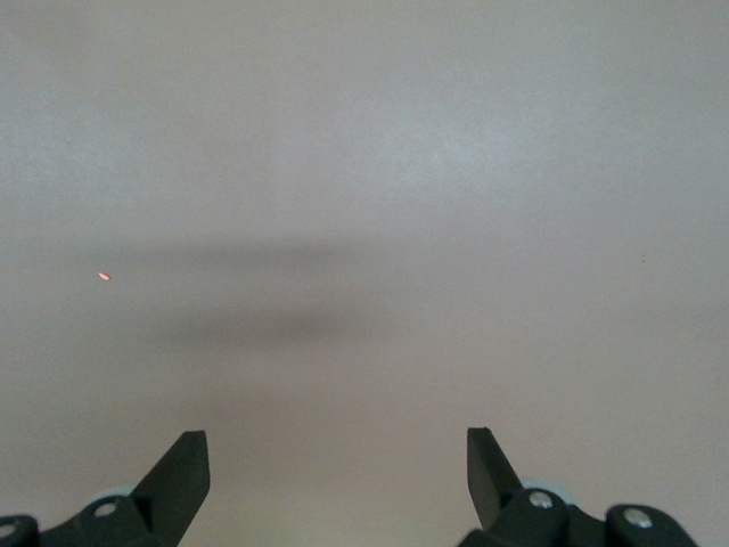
**Question:** distance from camera to the spot at pixel (676,370)? No need to be exact.
**Answer:** The spot at pixel (676,370) is at a depth of 23 inches.

**Question:** Range to the spot at pixel (550,464)? No need to be exact.
**Answer:** In camera coordinates, the spot at pixel (550,464) has a depth of 24 inches.

**Question:** Say the depth of the spot at pixel (336,201). No need to be exact.
**Answer:** The range from the camera to the spot at pixel (336,201) is 22 inches.

**Question:** The spot at pixel (231,64) or the spot at pixel (673,478), which one's closer?
**Answer:** Between the spot at pixel (673,478) and the spot at pixel (231,64), the lens is nearest to the spot at pixel (231,64).

**Question:** How much distance separates the camera from the spot at pixel (40,196)? No need to be exact.
**Answer:** Relative to the camera, the spot at pixel (40,196) sits at a depth of 22 inches.

**Question:** What's the z-distance of the spot at pixel (240,261) from the camera? No need to be exact.
**Answer:** The spot at pixel (240,261) is at a depth of 22 inches.

